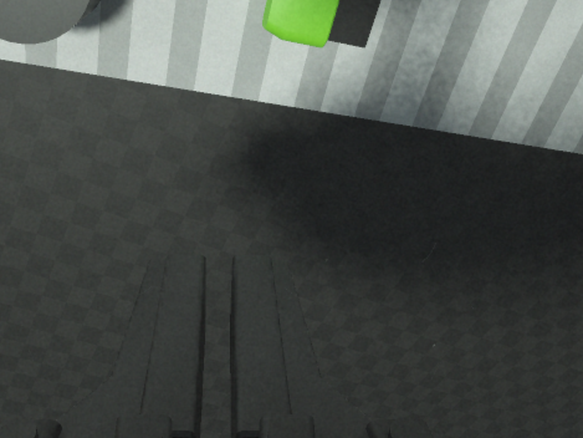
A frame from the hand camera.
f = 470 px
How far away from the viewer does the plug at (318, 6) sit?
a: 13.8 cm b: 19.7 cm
a: 13.8 cm
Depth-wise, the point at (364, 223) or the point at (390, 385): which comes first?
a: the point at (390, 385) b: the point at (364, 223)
b: the point at (364, 223)
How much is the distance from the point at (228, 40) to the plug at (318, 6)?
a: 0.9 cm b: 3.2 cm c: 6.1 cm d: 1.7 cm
b: 3.2 cm
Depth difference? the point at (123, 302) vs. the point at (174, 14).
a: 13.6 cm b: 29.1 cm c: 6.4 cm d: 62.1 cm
c: 6.4 cm
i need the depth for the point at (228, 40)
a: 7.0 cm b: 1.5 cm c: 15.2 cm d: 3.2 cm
c: 15.2 cm
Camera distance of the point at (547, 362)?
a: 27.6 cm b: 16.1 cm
a: 27.6 cm
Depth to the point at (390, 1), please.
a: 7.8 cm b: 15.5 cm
b: 15.5 cm
